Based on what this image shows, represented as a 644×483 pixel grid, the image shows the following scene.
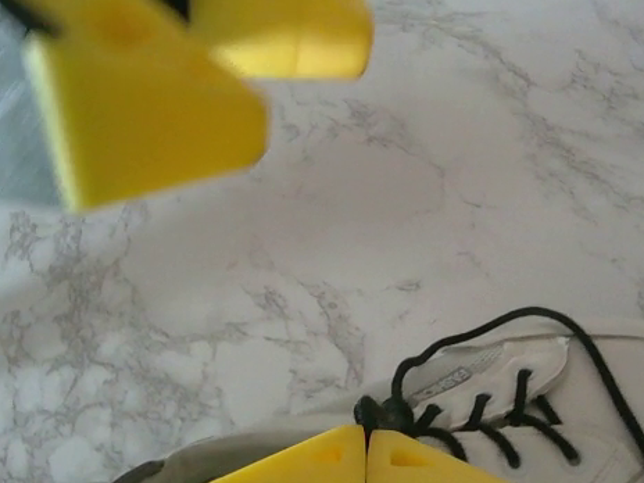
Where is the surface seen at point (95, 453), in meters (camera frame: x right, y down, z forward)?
(-0.116, 0.109, 0.286)

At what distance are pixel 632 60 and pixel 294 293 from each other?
0.299 metres

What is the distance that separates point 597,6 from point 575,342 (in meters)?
0.363

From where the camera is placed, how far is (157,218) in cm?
40.5

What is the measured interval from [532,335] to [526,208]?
0.410ft

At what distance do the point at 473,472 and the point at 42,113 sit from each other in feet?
0.280

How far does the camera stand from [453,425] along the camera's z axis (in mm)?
174

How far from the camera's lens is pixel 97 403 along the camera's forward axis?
307 mm

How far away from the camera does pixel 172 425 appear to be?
28.4 cm

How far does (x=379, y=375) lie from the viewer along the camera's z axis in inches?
10.63

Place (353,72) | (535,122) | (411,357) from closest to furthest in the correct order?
(353,72)
(411,357)
(535,122)

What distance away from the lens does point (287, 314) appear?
313 mm

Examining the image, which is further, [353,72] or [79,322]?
[79,322]

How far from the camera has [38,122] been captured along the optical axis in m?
0.092

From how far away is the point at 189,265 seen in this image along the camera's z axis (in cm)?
36.2

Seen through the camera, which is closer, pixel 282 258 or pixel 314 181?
pixel 282 258

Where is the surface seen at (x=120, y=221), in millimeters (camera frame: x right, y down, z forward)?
(-149, -15, 416)

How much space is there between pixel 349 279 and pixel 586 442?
168 millimetres

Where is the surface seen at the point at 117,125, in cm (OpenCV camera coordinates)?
(-3.4, -1.9, 9.4)

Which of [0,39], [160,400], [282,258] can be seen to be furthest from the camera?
[282,258]

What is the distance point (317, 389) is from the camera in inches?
10.83

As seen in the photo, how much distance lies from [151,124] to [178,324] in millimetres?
251
